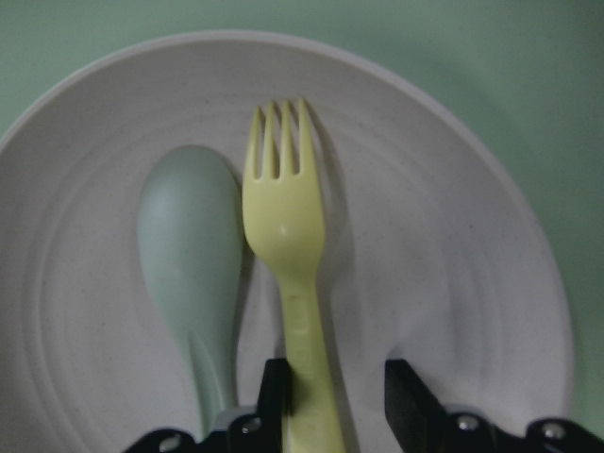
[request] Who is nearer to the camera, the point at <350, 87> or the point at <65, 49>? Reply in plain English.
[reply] the point at <350, 87>
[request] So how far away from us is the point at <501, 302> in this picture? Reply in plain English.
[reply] Maybe 13 centimetres.
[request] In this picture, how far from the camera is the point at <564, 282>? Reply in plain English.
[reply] Maybe 14 centimetres.
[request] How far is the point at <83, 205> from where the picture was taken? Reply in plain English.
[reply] Somewhere near 16 centimetres.
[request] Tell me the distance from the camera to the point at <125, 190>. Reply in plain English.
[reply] Depth: 16 centimetres.
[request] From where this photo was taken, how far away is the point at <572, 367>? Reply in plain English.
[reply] Depth: 12 centimetres.
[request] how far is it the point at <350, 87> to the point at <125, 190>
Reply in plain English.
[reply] 9 centimetres
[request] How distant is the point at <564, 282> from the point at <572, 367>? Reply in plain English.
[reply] Around 3 centimetres.
